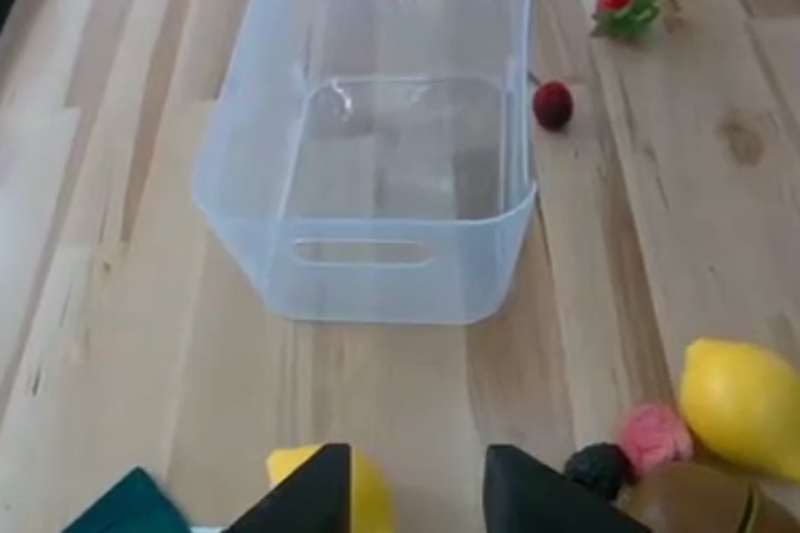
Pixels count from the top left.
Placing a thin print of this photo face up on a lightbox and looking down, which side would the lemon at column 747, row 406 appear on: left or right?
Right.
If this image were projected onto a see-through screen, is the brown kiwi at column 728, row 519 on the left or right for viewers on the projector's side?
Right.
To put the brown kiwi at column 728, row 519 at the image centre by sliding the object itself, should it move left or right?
Left.
